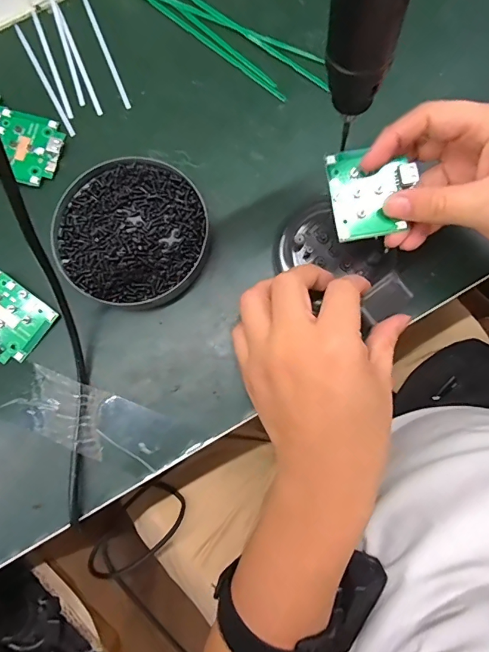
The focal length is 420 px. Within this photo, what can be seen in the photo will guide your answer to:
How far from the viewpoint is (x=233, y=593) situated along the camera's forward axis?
279 mm

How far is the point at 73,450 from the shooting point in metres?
0.290

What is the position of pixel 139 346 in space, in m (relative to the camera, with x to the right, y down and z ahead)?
(-0.078, 0.015, 0.311)

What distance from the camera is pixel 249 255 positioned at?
32.2 centimetres

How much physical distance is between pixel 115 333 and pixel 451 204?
241 mm

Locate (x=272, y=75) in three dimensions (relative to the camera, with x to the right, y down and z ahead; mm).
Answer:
(24, -212, 344)

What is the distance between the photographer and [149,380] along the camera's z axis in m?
0.306

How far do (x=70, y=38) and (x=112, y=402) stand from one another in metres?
0.317

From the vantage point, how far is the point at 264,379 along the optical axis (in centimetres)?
25.8

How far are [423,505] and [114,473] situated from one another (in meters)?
0.224

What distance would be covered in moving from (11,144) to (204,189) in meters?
0.161

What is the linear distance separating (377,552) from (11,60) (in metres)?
0.498

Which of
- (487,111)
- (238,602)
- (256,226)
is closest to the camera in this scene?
(487,111)

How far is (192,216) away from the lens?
12.06 inches

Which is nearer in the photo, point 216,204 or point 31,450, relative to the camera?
point 31,450

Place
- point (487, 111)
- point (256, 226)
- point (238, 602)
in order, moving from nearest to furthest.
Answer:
1. point (487, 111)
2. point (238, 602)
3. point (256, 226)

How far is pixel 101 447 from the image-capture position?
0.298 metres

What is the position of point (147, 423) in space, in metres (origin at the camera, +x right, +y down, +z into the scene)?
(-0.069, 0.069, 0.302)

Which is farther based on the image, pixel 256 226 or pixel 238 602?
pixel 256 226

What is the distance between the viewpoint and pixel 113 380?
0.304m

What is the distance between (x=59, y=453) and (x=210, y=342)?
13.0cm

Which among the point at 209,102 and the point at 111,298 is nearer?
the point at 111,298

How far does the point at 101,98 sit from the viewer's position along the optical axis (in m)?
0.342
